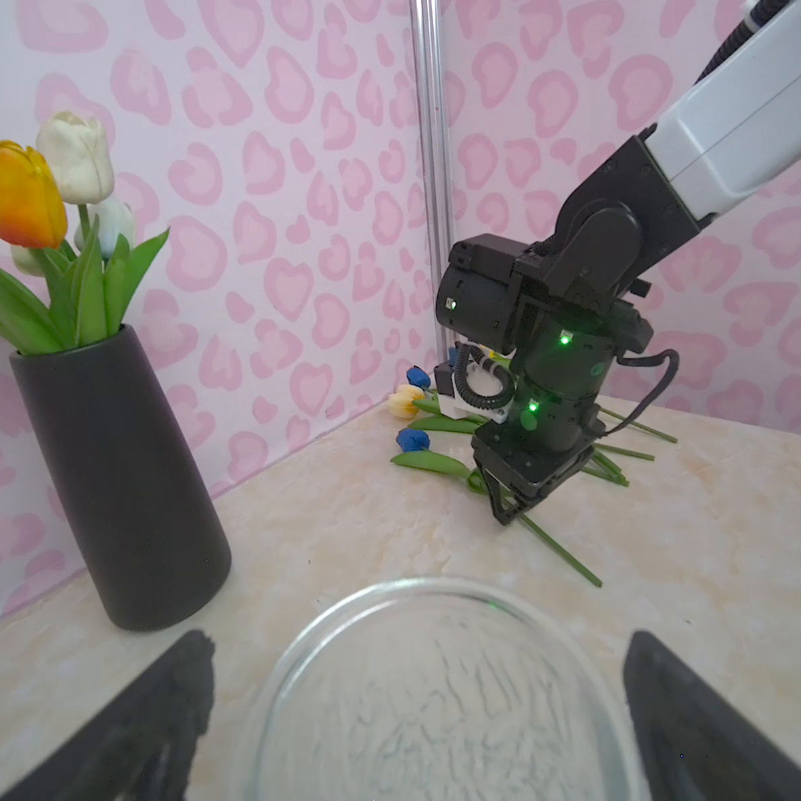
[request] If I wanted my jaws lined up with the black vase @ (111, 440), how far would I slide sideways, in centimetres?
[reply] left by 19.9 centimetres
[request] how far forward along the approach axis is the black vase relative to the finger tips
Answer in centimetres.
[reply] 19.9 centimetres
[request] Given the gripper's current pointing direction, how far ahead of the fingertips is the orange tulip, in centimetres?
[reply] 17.0 centimetres
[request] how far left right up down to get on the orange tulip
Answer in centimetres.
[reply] left by 18.3 centimetres; up by 7.4 centimetres
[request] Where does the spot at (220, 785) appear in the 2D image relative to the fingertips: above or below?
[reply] below
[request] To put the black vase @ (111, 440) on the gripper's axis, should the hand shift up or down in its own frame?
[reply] down
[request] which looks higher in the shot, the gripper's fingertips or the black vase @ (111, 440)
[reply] the black vase @ (111, 440)
